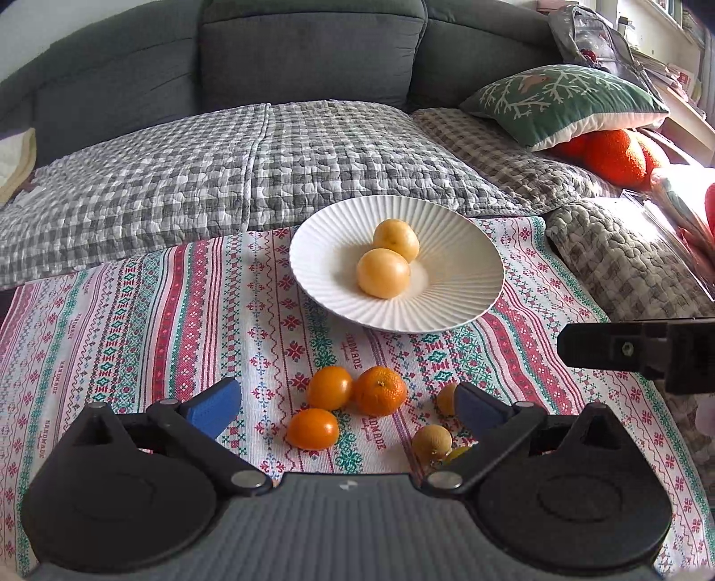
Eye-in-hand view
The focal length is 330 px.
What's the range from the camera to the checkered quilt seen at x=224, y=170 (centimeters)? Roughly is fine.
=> 39 centimeters
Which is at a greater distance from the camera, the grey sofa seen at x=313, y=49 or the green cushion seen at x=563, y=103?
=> the grey sofa
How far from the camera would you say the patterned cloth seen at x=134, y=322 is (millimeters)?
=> 290 millimeters
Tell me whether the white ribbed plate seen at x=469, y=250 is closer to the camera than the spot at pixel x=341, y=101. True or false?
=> true
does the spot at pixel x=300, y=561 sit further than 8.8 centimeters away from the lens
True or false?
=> false
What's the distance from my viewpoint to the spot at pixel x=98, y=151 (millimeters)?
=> 581 millimeters
